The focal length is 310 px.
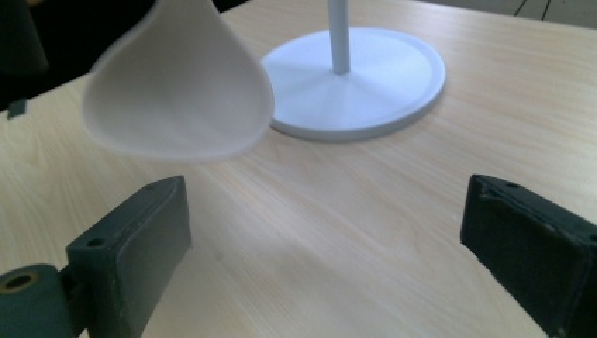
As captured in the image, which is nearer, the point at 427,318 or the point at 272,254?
the point at 427,318

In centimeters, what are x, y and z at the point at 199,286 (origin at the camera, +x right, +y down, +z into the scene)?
(-6.3, 7.6, 19.6)

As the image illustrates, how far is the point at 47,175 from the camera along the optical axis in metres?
0.299

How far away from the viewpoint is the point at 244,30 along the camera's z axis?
48.3cm

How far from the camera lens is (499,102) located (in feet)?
0.907

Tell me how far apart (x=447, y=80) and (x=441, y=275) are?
0.212 metres

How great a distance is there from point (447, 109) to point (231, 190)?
8.12 inches

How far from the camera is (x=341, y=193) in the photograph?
0.231m

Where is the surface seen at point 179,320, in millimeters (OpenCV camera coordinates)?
(-71, 91, 183)

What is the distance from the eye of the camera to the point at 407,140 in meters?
0.260

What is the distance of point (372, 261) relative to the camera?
0.192m

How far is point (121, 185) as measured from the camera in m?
0.273

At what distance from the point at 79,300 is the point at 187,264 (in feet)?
0.526

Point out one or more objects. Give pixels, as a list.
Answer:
- bowl (185,90)

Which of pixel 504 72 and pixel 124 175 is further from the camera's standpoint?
pixel 504 72

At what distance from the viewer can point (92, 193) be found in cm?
27.1

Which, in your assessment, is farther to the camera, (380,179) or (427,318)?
(380,179)

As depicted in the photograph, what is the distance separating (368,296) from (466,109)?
19.7 centimetres
